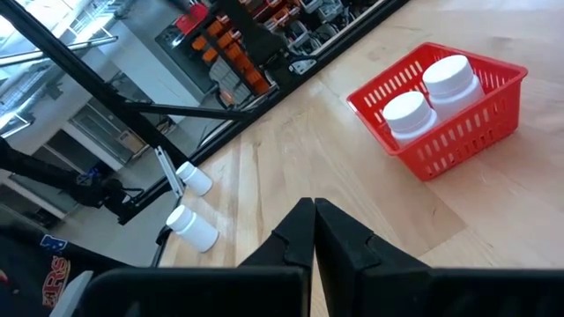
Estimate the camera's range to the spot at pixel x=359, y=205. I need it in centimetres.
Seen from the camera, the spot at pixel x=359, y=205 lies at a depth of 29.9 centimetres.
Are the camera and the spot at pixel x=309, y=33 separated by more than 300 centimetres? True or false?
false
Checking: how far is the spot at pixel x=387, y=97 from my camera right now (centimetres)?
The camera sees the spot at pixel x=387, y=97 at a depth of 35.4 centimetres.
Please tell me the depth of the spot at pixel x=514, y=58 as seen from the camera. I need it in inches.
The range from the camera to the spot at pixel x=514, y=58 is 12.1 inches.
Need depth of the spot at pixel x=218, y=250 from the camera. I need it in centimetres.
The distance between the lens and the spot at pixel x=218, y=250 is 41.2 centimetres.
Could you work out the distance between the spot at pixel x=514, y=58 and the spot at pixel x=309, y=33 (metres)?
The spot at pixel x=514, y=58 and the spot at pixel x=309, y=33 are 2.092 metres apart.
